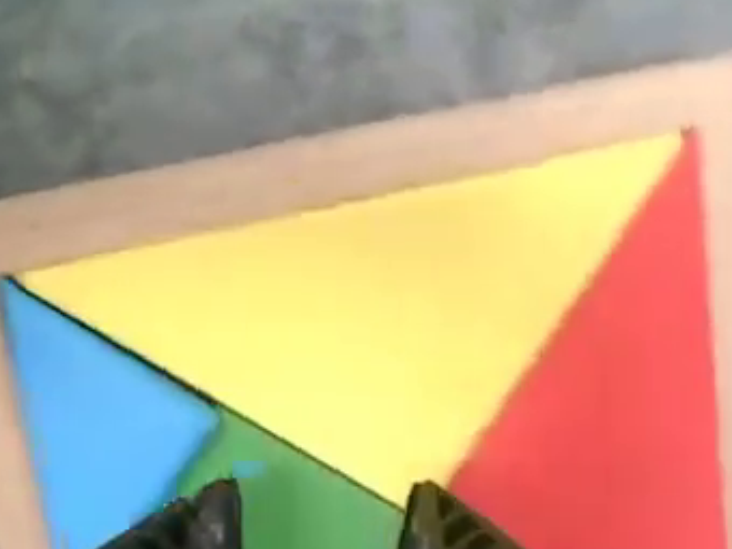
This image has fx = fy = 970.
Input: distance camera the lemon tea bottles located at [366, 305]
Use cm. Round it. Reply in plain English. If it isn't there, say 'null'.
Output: null
Input: Give a pixel on a yellow triangle, and its distance along the optical axis in cm. If it isn't there, say 'null'.
Output: [367, 326], 14 cm
Input: Point to the red triangle. If it isn't there, say 'null'.
Output: [625, 425]
